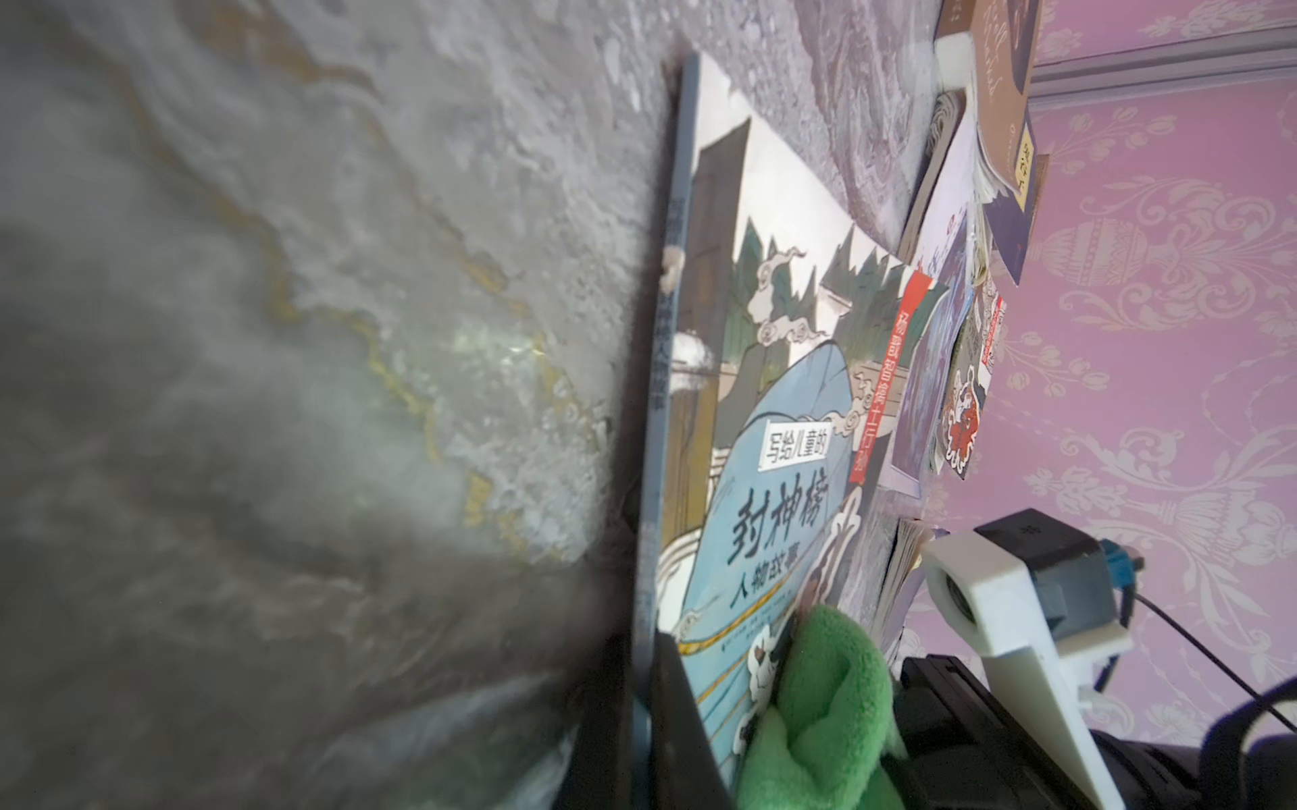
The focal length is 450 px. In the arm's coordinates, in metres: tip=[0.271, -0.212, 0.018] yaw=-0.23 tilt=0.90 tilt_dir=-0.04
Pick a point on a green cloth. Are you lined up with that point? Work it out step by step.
Green cloth: pixel (826, 730)
Going straight down, the gripper lands at: (623, 640)
Offset right in the image ≈ 0.075 m
Offset up in the image ≈ -0.078 m
Image right, in the arm's axes = (cos(yaw), sin(yaw)) = (cos(-0.23), sin(-0.23)) = (0.974, -0.228)
Image up, in the arm's axes = (-sin(yaw), cos(yaw)) = (0.228, 0.974)
Move = offset right × image right + offset up × image up = 0.075 × (0.974, -0.228) + (-0.078) × (0.228, 0.974) = (0.055, -0.093) m
Goal = tip + move = (0.271, -0.212) + (0.055, -0.093) = (0.326, -0.305) m
Length of the move = √(0.055² + (-0.093)²) = 0.108 m
Lined up (within 0.02 m)? 0.108 ≥ 0.02, so no
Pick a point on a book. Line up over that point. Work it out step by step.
Book: pixel (794, 313)
Going straight down, the gripper lands at: (623, 640)
Offset right in the image ≈ 0.067 m
Offset up in the image ≈ 0.060 m
Image right, in the arm's axes = (cos(yaw), sin(yaw)) = (cos(-0.23), sin(-0.23)) = (0.974, -0.228)
Image up, in the arm's axes = (-sin(yaw), cos(yaw)) = (0.228, 0.974)
Move = offset right × image right + offset up × image up = 0.067 × (0.974, -0.228) + 0.060 × (0.228, 0.974) = (0.079, 0.043) m
Goal = tip + move = (0.271, -0.212) + (0.079, 0.043) = (0.350, -0.169) m
Length of the move = √(0.079² + 0.043²) = 0.090 m
Lined up already (within 0.02 m)? 0.090 ≥ 0.02, so no
